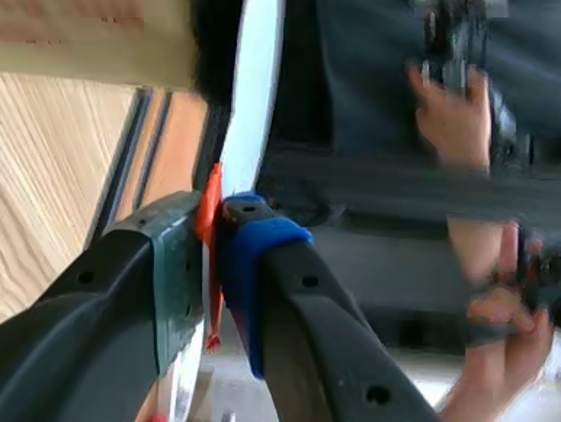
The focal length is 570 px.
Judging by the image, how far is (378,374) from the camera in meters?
0.07

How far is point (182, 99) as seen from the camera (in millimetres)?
568

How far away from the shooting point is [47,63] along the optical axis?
0.15 meters

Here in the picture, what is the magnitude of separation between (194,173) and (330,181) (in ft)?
0.66

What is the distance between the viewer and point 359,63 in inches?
32.65

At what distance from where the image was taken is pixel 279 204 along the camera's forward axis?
2.692ft

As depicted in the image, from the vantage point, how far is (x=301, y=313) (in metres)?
0.08

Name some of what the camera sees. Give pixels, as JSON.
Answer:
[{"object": "white disc", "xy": [256, 45]}]

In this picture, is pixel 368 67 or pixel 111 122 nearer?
pixel 111 122

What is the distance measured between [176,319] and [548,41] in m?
0.93

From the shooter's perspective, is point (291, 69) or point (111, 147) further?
point (291, 69)

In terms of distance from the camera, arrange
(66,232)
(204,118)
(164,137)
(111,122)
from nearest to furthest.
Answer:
1. (66,232)
2. (111,122)
3. (164,137)
4. (204,118)

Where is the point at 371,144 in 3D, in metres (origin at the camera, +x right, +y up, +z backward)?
(0.131, 0.096, -0.828)

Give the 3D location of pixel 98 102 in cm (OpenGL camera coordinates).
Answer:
(-11.2, 6.6, -34.5)

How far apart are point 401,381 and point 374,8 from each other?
83.3 cm

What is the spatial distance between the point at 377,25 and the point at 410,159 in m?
0.21

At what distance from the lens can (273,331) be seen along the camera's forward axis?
89mm

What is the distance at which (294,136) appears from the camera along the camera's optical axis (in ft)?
2.78
